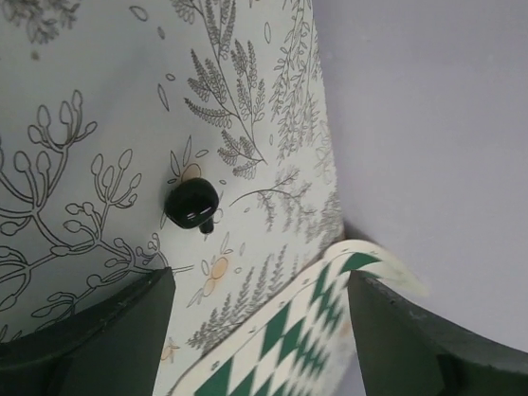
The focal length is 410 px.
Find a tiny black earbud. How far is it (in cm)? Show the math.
Pixel: (191, 202)
Edge pixels: (186, 228), (196, 178)
Apparent size = sqrt((196 - 186)^2 + (228 - 178)^2) = 51 px
Actual size: about 1.7 cm
Depth = focal length * actual size / apparent size = 410 * 1.7 / 51 = 13.7 cm
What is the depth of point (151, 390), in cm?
12.0
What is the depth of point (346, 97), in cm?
21.9
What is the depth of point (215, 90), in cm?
13.6
